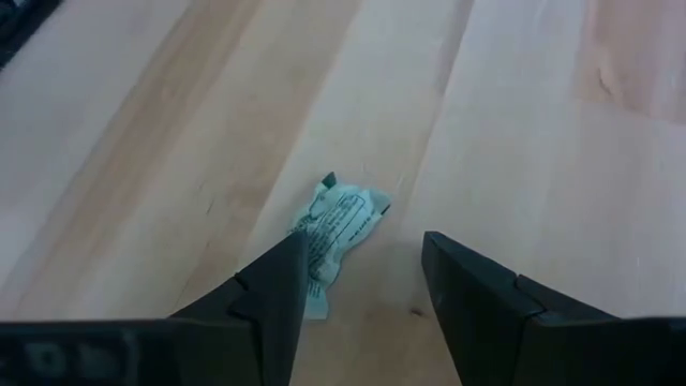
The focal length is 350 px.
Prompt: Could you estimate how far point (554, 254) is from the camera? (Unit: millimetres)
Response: 106

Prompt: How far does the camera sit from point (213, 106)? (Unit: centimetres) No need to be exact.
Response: 14

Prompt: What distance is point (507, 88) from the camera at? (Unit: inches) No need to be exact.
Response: 5

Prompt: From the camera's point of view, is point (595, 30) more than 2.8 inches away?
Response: yes

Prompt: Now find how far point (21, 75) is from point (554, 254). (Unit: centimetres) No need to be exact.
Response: 22

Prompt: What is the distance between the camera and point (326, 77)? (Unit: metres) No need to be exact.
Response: 0.14

